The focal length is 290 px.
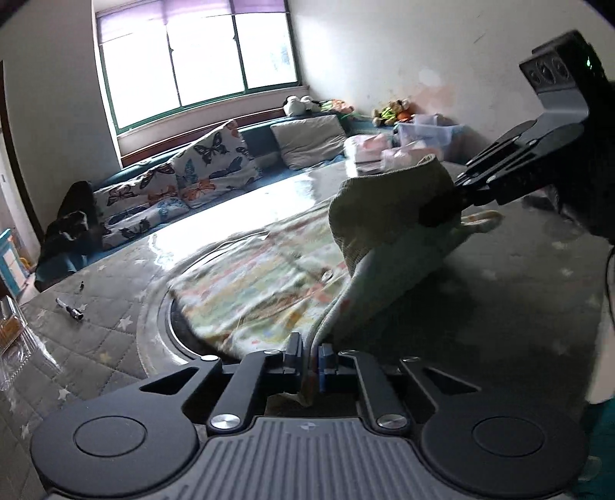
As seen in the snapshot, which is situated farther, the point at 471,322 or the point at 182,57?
the point at 182,57

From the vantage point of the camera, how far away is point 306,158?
2001mm

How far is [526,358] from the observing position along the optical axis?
18.7cm

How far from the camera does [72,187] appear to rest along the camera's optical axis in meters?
1.29

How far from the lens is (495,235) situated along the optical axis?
349 millimetres

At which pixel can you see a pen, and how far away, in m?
(71, 310), 0.336 m

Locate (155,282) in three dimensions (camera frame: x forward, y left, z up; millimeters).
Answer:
(383, 230, -19)

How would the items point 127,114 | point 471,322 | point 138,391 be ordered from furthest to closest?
point 127,114
point 471,322
point 138,391

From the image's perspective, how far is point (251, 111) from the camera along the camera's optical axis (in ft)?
8.17

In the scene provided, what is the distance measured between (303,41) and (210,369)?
3359mm

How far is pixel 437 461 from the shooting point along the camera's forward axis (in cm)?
4.5

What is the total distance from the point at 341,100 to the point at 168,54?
5.799ft

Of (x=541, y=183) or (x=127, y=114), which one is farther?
(x=127, y=114)

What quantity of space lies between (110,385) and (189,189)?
171.1 centimetres

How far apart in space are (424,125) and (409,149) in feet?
4.38

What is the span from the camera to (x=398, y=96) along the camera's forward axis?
6.265 feet

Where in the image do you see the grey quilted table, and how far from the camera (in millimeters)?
(96,342), 286 millimeters

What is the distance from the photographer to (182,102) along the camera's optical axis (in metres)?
2.21

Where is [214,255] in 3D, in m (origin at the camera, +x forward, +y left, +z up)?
(0.422, 0.145, 0.023)

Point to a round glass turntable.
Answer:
(162, 319)
